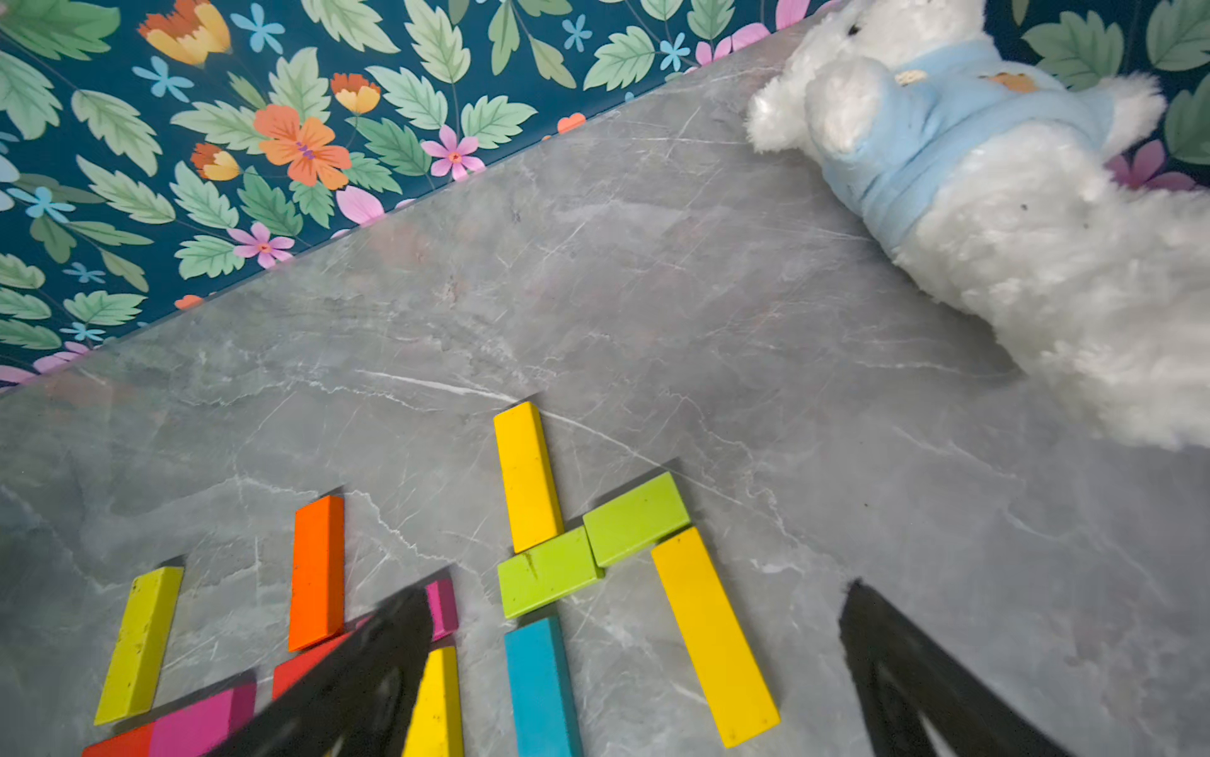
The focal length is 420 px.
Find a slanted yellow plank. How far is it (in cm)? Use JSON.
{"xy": [713, 634], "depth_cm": 22.0}
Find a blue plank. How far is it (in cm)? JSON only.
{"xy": [541, 688], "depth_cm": 23.1}
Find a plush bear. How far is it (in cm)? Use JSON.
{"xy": [982, 195], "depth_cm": 19.5}
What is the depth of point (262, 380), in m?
0.41
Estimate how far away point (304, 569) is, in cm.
29.8
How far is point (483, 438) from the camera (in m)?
0.32
